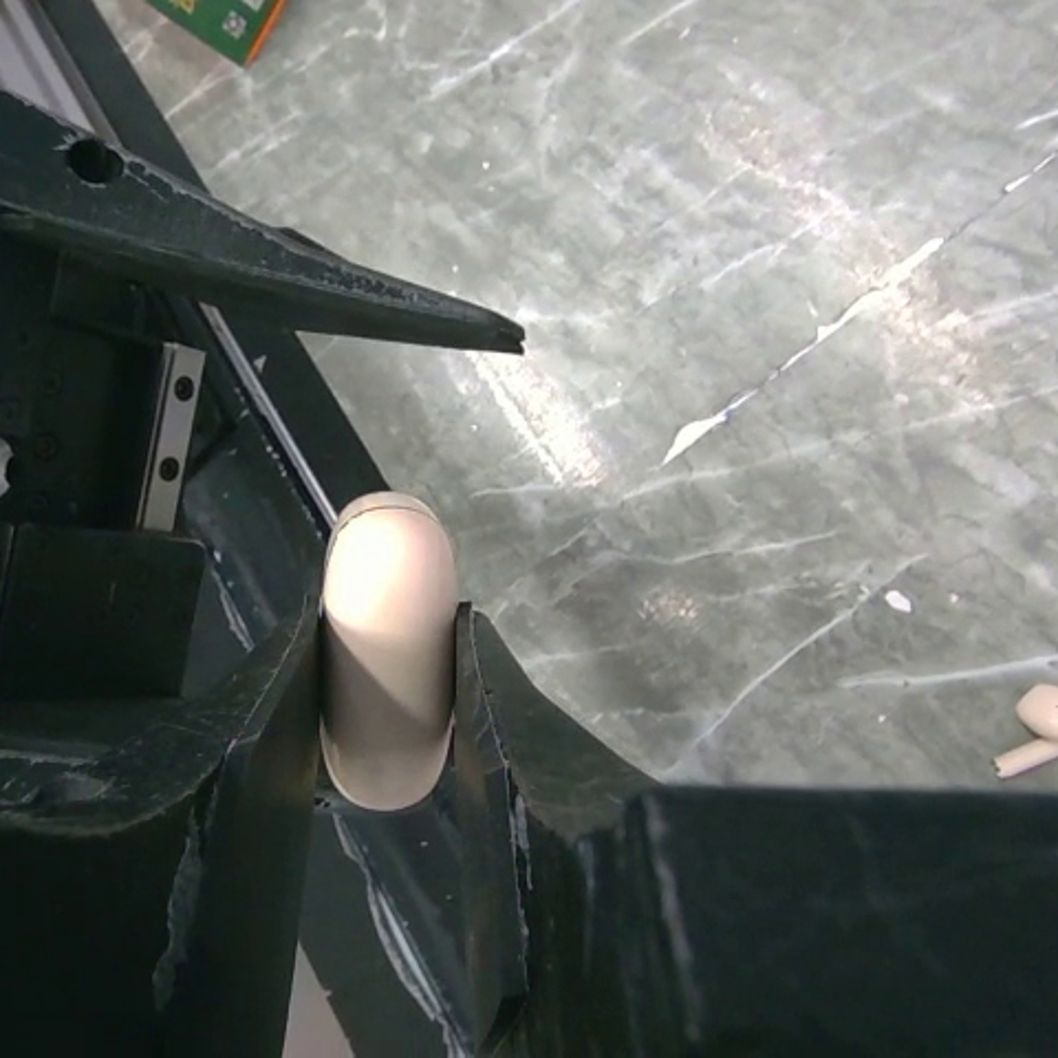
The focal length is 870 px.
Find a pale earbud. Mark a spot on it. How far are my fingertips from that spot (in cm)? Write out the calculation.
Where the fingertips would meet: pixel (388, 632), depth ≈ 14.9 cm
Pale earbud: pixel (1056, 715), depth ≈ 24.3 cm
Ahead = object depth - fingertip depth = 24.3 - 14.9 = 9.4 cm
Right of the fingertips ≈ 18.7 cm
Down from the fingertips ≈ 3.6 cm
Total distance = sqrt(ahead^2 + right^2 + down^2) = sqrt(9.4^2 + 18.7^2 + 3.6^2) = 21.2 cm
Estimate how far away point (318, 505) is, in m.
0.41
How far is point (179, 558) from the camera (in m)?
0.21
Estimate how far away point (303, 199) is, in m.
0.42
